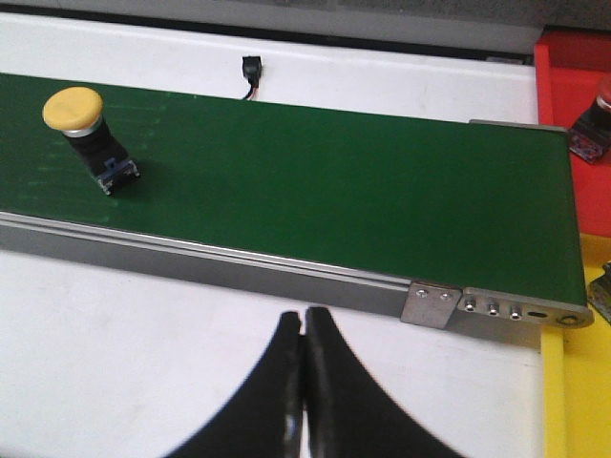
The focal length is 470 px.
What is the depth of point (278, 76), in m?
0.53
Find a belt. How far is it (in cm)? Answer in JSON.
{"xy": [334, 182], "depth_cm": 35.8}
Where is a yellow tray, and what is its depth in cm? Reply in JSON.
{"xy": [554, 391], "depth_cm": 30.8}
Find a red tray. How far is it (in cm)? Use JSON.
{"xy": [558, 67], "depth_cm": 50.9}
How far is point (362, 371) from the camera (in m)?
0.08
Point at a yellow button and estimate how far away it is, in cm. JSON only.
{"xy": [73, 107], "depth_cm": 30.5}
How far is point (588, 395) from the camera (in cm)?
32.9
